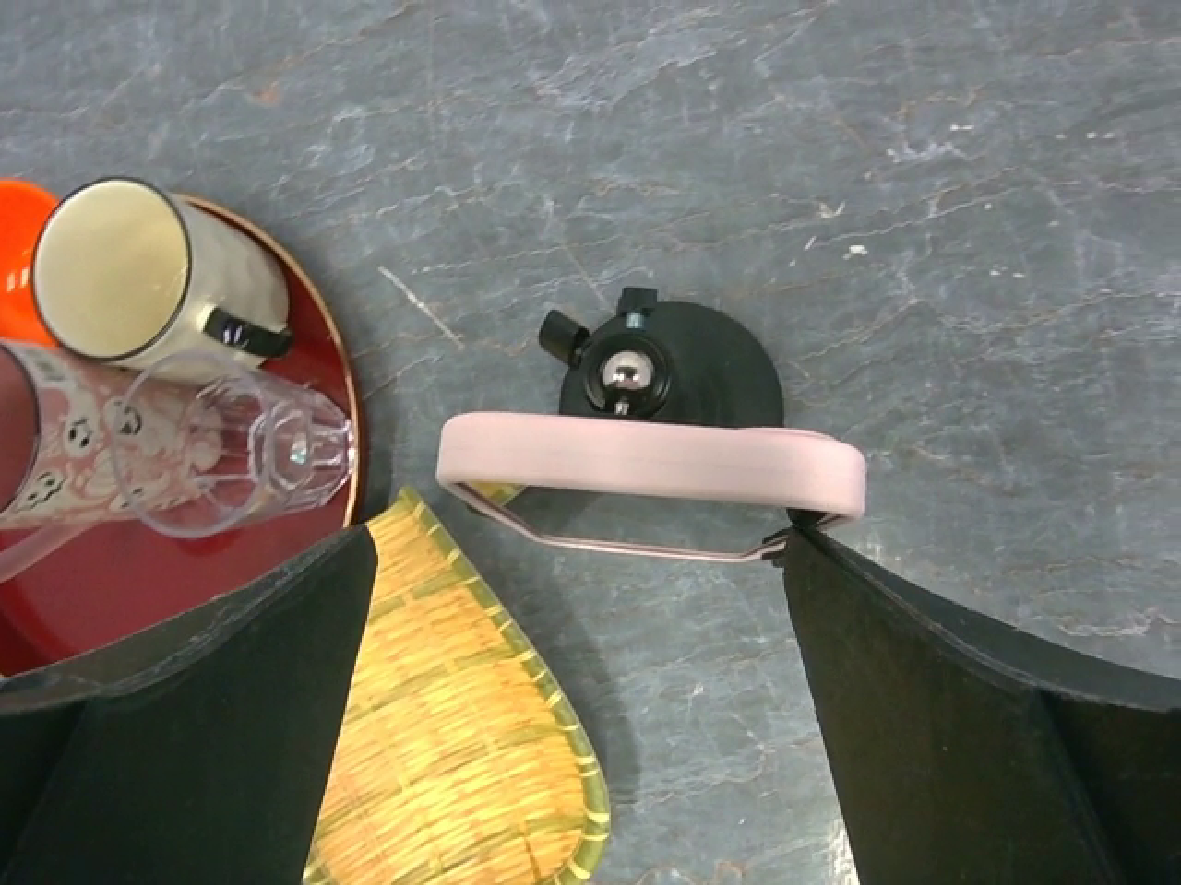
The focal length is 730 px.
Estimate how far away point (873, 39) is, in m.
0.361
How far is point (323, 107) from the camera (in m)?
0.420
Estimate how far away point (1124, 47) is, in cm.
33.8
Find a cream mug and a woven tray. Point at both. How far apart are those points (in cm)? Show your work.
Cream mug: at (141, 277), depth ~ 34.9 cm
Woven tray: at (465, 782), depth ~ 37.5 cm
Offset across the image ~ 30.1 cm
Depth offset = 37.5 - 34.9 = 2.6 cm
Distance = sqrt(offset across the image**2 + depth offset**2) = sqrt(30.1**2 + 2.6**2) = 30.2 cm
